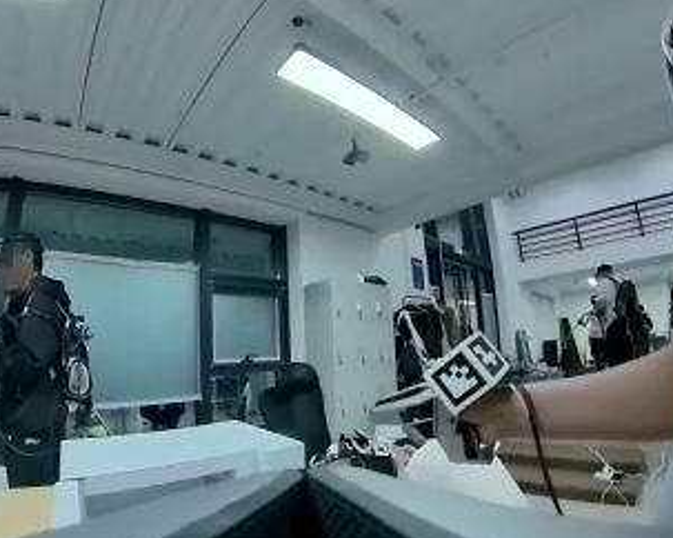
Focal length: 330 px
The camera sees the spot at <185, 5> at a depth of 1.4 m.
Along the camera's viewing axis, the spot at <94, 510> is 0.4 m out.
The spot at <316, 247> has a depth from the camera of 3.7 m.
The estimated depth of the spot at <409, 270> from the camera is 4.9 m.
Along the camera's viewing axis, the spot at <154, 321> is 2.7 m out.
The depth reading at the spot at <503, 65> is 2.0 m.
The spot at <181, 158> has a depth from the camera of 2.7 m.
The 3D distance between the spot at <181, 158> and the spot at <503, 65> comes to 2.6 m.
